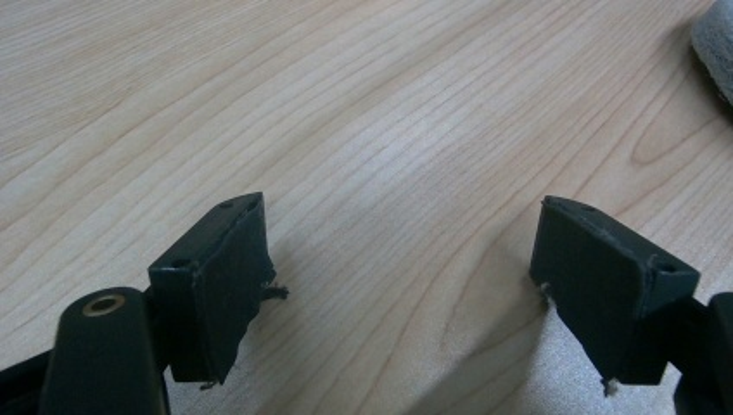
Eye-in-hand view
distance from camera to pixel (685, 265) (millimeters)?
The camera is 60 millimeters from pixel (685, 265).

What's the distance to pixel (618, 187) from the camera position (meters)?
That's 0.116 meters.

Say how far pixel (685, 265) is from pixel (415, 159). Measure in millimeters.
Around 74 millimeters.

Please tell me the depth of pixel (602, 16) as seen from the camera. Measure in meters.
Around 0.154 meters.

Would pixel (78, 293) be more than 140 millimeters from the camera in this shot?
nope

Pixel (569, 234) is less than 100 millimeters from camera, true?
yep

